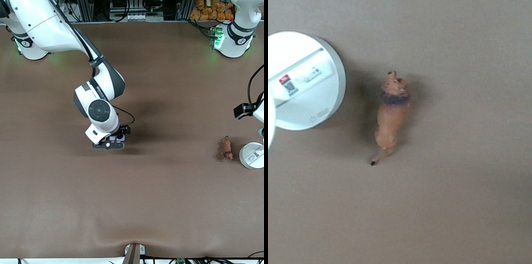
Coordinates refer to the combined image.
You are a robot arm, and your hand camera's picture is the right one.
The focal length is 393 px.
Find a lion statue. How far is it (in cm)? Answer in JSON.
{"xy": [389, 113], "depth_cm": 44.2}
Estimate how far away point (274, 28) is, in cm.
48.9
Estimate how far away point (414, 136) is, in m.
0.509
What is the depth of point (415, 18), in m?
0.467
